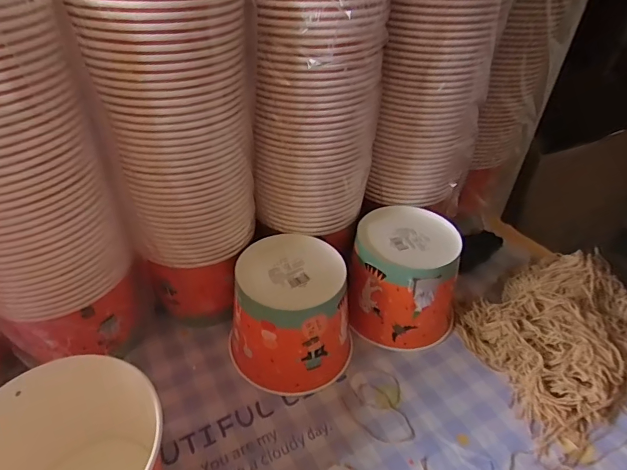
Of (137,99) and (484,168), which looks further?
(484,168)

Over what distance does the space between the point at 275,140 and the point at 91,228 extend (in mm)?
216

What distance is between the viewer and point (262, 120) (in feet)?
1.473

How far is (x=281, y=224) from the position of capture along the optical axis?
0.533m

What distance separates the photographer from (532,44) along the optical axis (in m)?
0.561

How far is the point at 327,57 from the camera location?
1.289 feet

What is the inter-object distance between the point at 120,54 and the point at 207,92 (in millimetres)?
77

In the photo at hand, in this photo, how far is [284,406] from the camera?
0.498m

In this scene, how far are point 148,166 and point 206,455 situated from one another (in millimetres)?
316

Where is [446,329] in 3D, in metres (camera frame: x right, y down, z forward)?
(0.184, 0.131, 0.595)

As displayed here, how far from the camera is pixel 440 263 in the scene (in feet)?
1.646

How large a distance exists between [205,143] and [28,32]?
0.534 feet

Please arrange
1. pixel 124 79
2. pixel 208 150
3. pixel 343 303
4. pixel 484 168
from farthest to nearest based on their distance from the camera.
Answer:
pixel 484 168, pixel 343 303, pixel 208 150, pixel 124 79

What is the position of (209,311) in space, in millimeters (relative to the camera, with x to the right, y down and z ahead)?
(-145, 105, 560)

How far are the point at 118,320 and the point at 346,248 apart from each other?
1.015 ft

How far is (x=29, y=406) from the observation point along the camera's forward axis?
0.366 meters

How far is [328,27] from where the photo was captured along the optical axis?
0.371 meters

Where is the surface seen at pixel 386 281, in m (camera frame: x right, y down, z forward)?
(0.089, 0.057, 0.517)

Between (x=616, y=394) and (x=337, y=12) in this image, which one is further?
(x=616, y=394)

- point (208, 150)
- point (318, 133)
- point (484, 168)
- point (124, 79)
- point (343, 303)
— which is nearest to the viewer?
point (124, 79)

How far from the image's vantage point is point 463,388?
53.4 centimetres

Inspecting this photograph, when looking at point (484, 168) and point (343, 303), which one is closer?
point (343, 303)

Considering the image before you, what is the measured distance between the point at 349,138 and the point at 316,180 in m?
0.062
